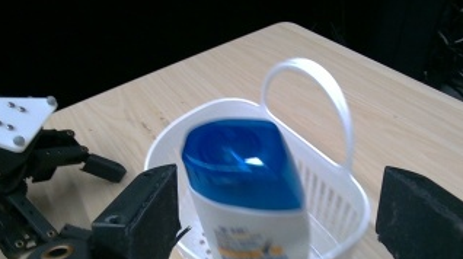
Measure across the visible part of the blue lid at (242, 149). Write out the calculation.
Real span ~ 3.9 cm
Opposite edges: (242, 120), (242, 205)
Apparent span = 205 - 120 = 85 px
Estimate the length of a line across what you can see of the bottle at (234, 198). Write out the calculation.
Real span ~ 5.0 cm
Opposite edges: (195, 208), (299, 182)
Apparent span = sqrt((299 - 195)**2 + (208 - 182)**2) = 107 px
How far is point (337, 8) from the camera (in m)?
1.309
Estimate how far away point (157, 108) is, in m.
0.431
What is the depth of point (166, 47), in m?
0.987
